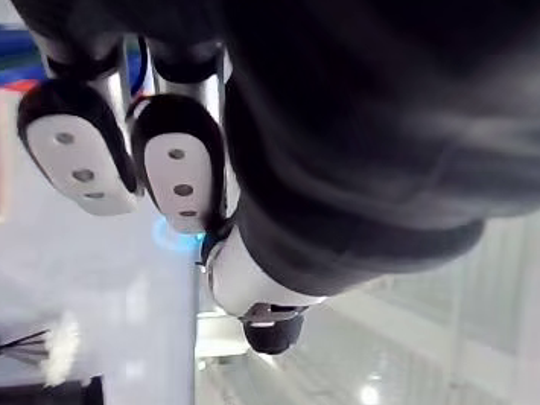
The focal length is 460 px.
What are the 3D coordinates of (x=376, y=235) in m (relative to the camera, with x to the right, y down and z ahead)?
(0.017, 0.006, 0.075)

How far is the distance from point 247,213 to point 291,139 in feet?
0.060

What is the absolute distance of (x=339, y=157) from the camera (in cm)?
6.8

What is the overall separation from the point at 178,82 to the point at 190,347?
0.569 m

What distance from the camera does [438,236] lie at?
7.5cm

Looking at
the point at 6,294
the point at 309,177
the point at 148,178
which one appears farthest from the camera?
the point at 6,294

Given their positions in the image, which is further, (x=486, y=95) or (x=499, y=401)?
(x=499, y=401)

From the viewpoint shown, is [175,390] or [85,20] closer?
[85,20]

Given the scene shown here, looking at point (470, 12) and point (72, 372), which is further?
point (72, 372)

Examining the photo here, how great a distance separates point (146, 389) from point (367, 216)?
0.602 metres

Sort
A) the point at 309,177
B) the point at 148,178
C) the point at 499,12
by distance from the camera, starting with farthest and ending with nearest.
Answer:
the point at 148,178
the point at 309,177
the point at 499,12

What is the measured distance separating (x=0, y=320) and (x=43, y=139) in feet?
1.707

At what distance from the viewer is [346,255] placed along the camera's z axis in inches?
2.97

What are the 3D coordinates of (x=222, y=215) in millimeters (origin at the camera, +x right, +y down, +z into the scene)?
(-13, 4, 117)

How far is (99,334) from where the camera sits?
0.563 metres

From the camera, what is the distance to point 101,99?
9.9 cm

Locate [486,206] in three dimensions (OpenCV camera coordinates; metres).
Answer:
(0.032, 0.001, 0.069)

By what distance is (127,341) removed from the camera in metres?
0.577

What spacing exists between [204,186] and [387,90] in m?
0.056

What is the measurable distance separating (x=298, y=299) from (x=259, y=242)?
1.9 centimetres

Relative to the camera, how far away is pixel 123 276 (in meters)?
0.569

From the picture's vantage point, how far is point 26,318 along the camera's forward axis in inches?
20.81

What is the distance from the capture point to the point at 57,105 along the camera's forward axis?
0.095 meters
